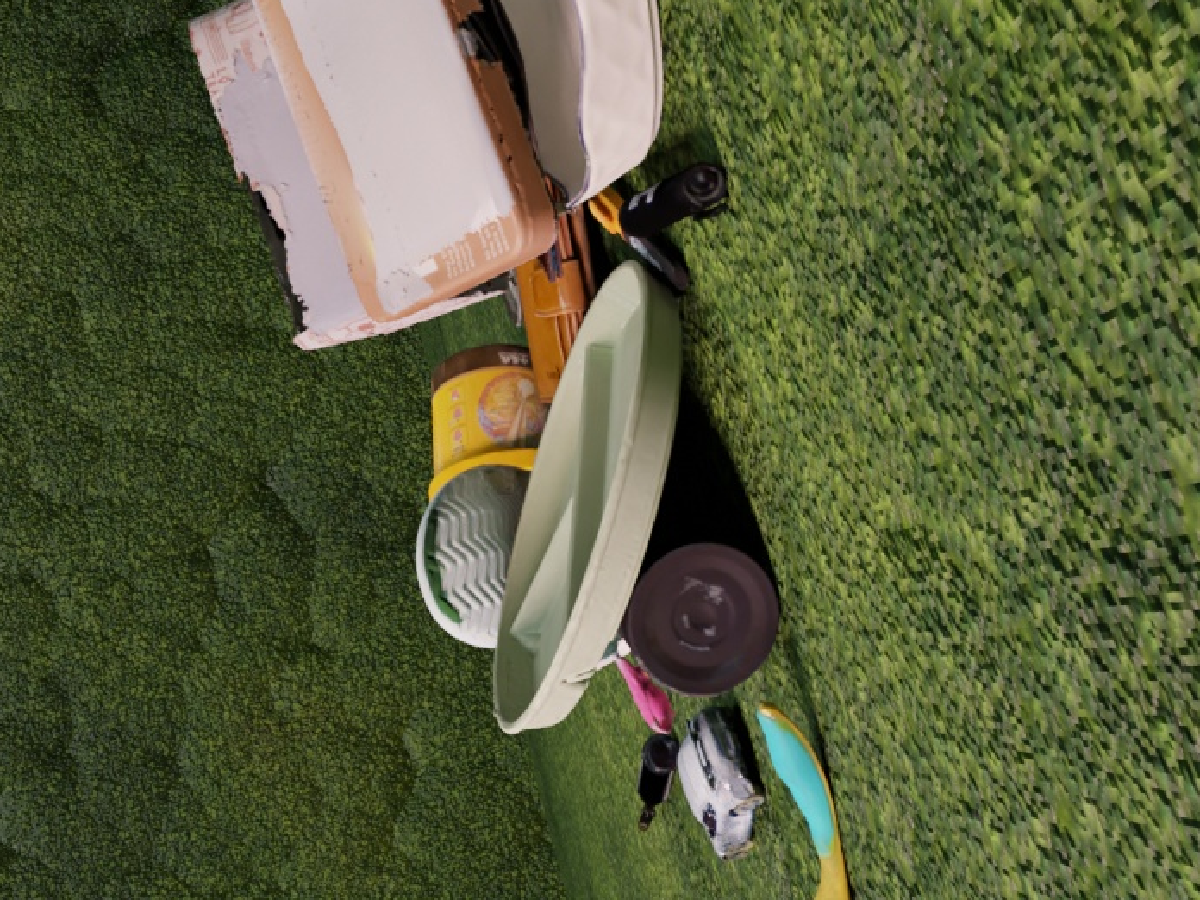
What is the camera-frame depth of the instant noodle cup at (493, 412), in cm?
123.4
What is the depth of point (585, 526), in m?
0.741
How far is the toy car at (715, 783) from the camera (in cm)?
86.4
